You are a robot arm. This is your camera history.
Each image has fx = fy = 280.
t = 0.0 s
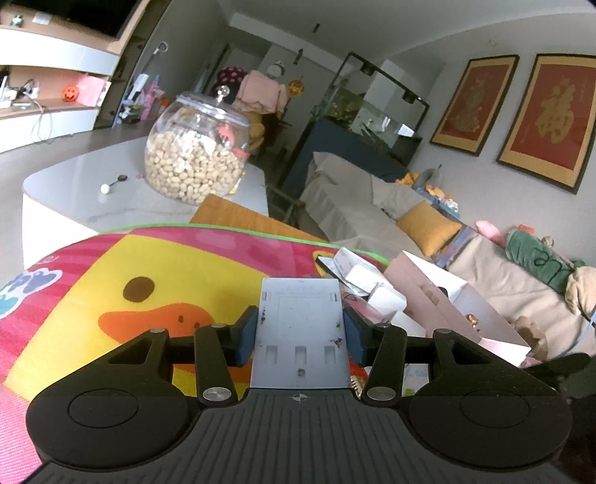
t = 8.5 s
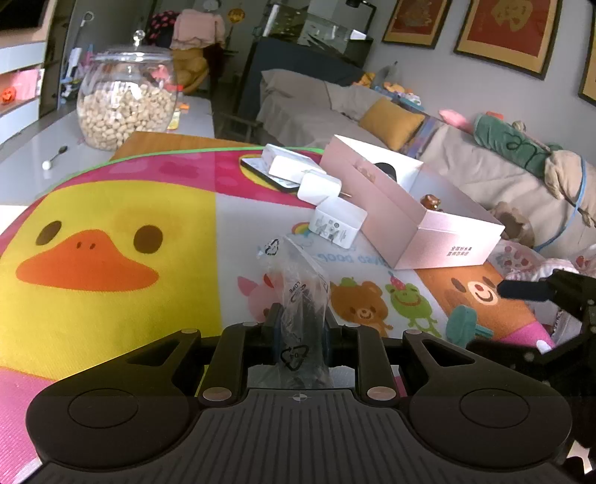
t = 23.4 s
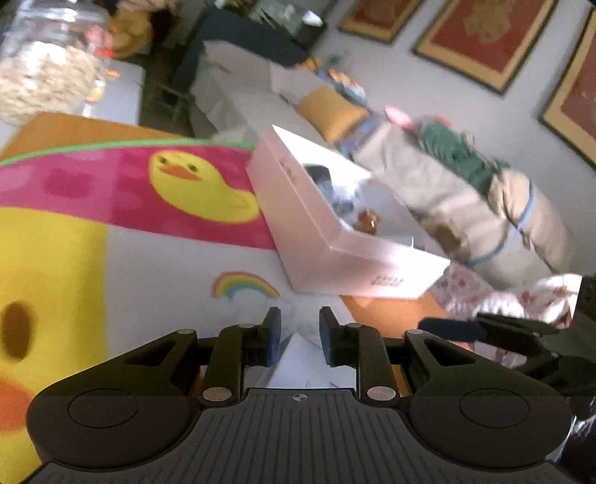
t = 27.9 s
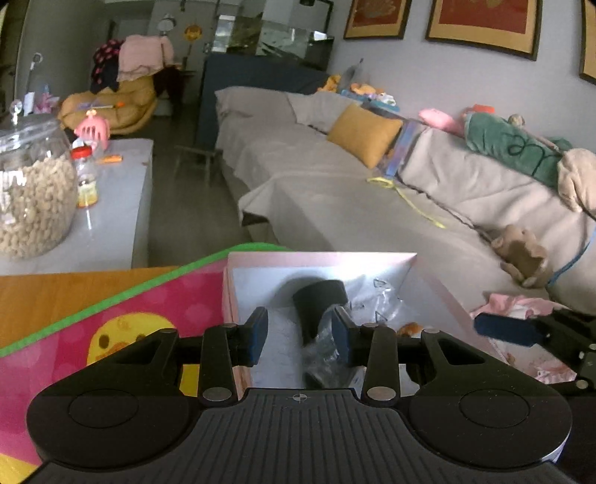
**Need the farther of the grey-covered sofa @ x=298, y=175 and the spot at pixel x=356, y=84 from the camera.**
the spot at pixel x=356, y=84

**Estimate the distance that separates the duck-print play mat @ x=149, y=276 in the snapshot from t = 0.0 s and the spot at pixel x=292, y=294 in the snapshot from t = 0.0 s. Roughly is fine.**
13 cm

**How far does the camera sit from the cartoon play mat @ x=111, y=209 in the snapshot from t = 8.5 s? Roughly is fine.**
19 cm

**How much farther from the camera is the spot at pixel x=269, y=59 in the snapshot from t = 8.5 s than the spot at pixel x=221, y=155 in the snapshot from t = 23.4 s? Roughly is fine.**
152 cm

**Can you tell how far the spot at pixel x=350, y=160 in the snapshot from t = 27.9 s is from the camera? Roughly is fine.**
118 cm

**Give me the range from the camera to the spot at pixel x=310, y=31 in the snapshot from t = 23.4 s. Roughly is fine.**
199 cm

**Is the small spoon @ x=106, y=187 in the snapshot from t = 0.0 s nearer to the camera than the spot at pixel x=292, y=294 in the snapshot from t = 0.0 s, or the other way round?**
the spot at pixel x=292, y=294 in the snapshot from t = 0.0 s

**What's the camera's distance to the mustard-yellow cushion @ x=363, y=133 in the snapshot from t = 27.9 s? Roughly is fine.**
121 cm

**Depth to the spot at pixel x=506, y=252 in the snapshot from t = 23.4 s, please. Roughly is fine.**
80 cm

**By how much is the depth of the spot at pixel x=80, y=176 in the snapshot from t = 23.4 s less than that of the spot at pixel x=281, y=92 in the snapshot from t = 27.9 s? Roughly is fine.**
162 cm

